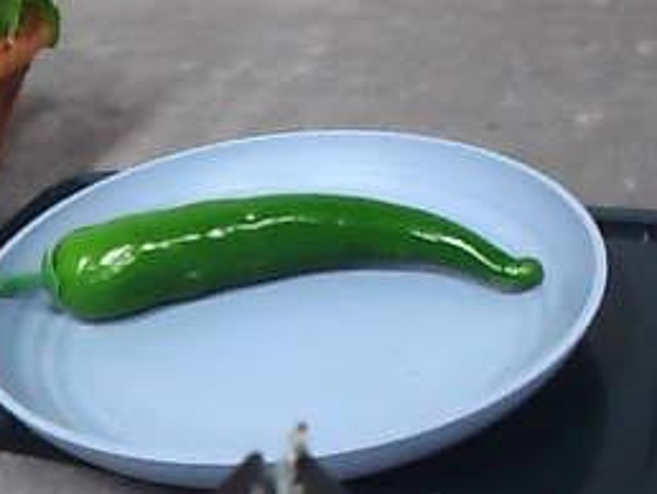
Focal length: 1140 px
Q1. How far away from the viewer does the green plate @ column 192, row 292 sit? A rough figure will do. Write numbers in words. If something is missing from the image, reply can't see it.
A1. can't see it

Q2. Can you see the plate?
A2. yep

